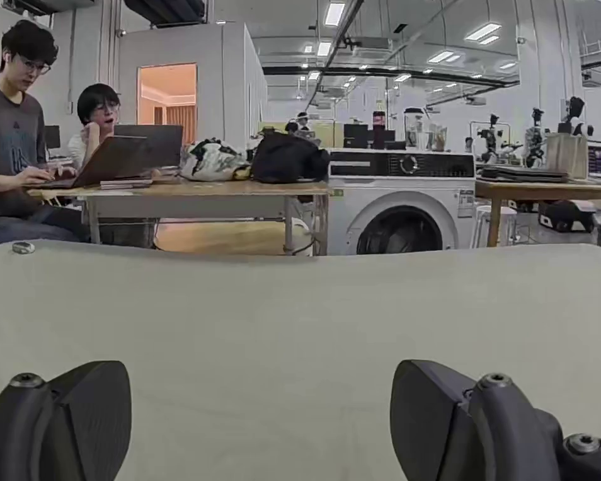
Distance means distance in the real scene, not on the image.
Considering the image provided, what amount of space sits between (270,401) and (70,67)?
6.38 metres

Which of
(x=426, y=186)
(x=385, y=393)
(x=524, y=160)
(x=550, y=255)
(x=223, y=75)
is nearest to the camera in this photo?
(x=385, y=393)

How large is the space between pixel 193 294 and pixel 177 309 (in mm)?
75

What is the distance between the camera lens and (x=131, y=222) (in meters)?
1.47

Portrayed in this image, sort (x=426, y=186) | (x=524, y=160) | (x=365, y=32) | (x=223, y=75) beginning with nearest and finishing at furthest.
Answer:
(x=426, y=186) → (x=524, y=160) → (x=223, y=75) → (x=365, y=32)

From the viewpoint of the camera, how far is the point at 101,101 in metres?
1.38

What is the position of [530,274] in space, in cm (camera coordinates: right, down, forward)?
(56.9, 9.6, 78.2)

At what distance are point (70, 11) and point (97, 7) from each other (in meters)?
0.51

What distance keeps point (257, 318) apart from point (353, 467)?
13.15 inches

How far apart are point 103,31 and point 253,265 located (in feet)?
19.77

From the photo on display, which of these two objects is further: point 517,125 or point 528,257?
point 517,125

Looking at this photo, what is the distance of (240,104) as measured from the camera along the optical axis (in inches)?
228.08

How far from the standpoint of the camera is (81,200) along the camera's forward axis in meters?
1.23

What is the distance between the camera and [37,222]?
115.2cm

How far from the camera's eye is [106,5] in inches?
178.10

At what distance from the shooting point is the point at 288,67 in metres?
7.51

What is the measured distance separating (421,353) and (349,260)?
476 mm

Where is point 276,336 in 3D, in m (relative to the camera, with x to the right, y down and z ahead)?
(-0.035, 0.146, 0.534)

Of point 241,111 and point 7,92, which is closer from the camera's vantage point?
point 7,92

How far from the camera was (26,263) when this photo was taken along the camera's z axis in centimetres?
72.0

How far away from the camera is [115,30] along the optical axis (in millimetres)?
4961

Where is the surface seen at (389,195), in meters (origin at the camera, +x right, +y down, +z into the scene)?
(0.321, -0.159, 1.269)

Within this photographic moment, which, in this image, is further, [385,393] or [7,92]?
[7,92]
